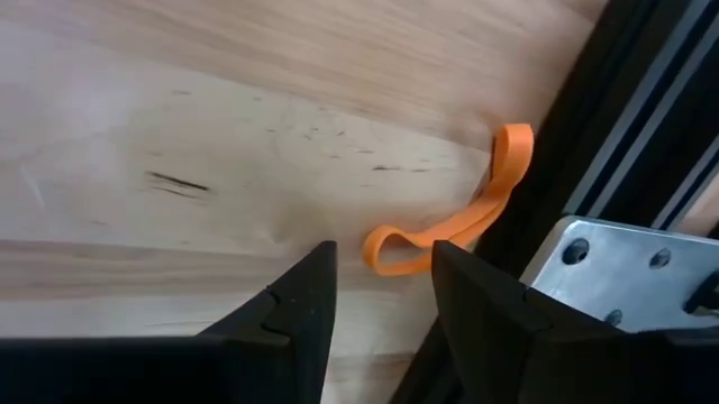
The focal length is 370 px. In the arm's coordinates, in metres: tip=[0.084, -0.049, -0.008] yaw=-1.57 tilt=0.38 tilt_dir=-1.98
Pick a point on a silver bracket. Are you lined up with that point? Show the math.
Silver bracket: at (629, 269)
Spot straight below the gripper: (385, 252)
Error right in the image ~ 0.087 m
Error up in the image ~ -0.015 m
Image right, in the arm's axes = (cos(yaw), sin(yaw)) = (cos(-1.57), sin(-1.57)) = (0.001, -1.000)
Image up, in the arm's axes = (-sin(yaw), cos(yaw)) = (1.000, 0.001)
Move = error right * image right + error up * image up = 0.087 * (0.001, -1.000) + (-0.015) * (1.000, 0.001) = (-0.015, -0.087) m
Target = tip + move = (0.084, -0.049) + (-0.015, -0.087) = (0.069, -0.136) m
Distance to move = sqrt((-0.015)**2 + (-0.087)**2) = 0.088 m
Lined up (within 0.02 m)? 0.088 >= 0.02, so no
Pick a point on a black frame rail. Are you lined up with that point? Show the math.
Black frame rail: at (629, 124)
Spot straight below the gripper: (385, 252)
Error right in the image ~ 0.063 m
Error up in the image ~ 0.040 m
Image right, in the arm's axes = (cos(yaw), sin(yaw)) = (cos(-1.57), sin(-1.57)) = (0.001, -1.000)
Image up, in the arm's axes = (-sin(yaw), cos(yaw)) = (1.000, 0.001)
Move = error right * image right + error up * image up = 0.063 * (0.001, -1.000) + 0.040 * (1.000, 0.001) = (0.040, -0.063) m
Target = tip + move = (0.084, -0.049) + (0.040, -0.063) = (0.124, -0.112) m
Distance to move = sqrt(0.040**2 + (-0.063)**2) = 0.075 m
Lined up (within 0.02 m)? 0.075 >= 0.02, so no
